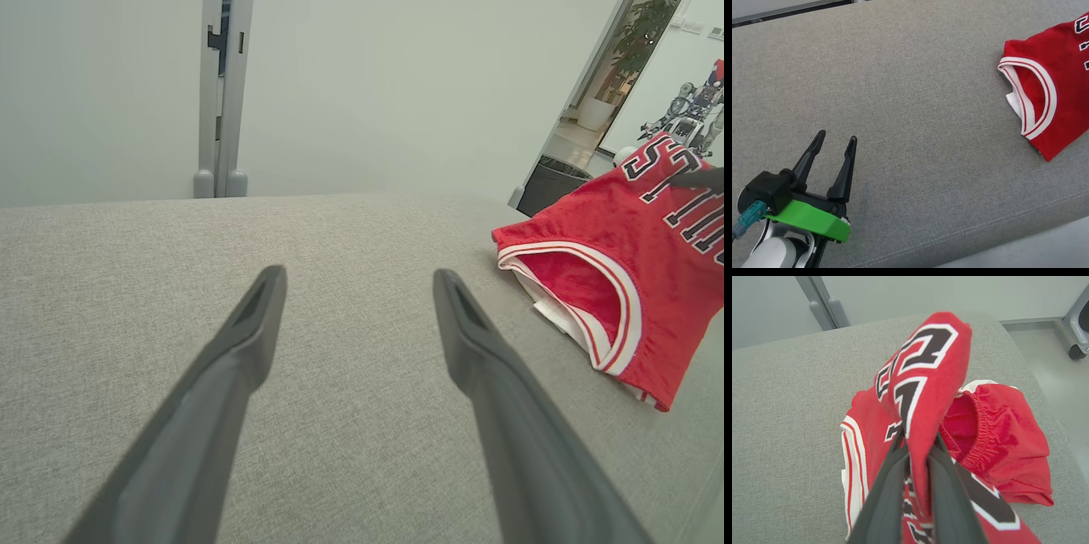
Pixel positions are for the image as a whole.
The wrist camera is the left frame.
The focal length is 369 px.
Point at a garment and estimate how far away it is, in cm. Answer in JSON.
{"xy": [628, 281], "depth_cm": 35.1}
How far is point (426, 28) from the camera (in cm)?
79.8
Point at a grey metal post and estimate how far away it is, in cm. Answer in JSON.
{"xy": [234, 101], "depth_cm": 70.8}
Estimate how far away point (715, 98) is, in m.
2.414
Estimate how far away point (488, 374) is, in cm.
7.3
